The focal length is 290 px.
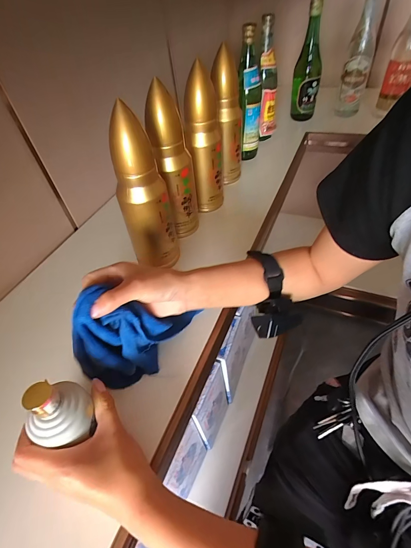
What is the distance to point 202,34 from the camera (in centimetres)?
86.7

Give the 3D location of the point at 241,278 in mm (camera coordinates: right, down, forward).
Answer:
(45, 6, 360)

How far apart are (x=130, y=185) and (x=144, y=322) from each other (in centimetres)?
17.9

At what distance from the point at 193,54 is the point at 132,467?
1.083 metres

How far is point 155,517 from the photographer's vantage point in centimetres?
23.1

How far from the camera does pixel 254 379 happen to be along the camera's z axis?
856 millimetres

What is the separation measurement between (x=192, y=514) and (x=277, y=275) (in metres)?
0.261

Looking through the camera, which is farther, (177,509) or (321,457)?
(321,457)

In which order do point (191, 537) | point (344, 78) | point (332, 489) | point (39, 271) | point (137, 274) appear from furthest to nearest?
point (344, 78) → point (39, 271) → point (332, 489) → point (137, 274) → point (191, 537)

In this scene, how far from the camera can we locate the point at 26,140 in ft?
1.449

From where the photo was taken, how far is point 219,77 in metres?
0.518

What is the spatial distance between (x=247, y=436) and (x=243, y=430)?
0.059 ft

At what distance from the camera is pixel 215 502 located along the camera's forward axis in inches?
27.20

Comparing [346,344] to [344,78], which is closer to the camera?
[344,78]

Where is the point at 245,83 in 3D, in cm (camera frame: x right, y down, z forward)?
(8.3, -39.3, 59.5)

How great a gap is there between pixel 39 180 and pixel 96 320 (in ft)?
1.097

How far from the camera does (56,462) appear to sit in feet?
0.807

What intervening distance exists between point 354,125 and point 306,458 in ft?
3.145

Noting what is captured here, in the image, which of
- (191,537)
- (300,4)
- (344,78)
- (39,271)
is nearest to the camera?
(191,537)

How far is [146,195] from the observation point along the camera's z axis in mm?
390

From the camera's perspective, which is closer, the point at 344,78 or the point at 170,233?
the point at 170,233

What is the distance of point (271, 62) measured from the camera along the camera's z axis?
658mm

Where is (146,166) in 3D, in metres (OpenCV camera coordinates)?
(-0.080, -0.147, 0.393)
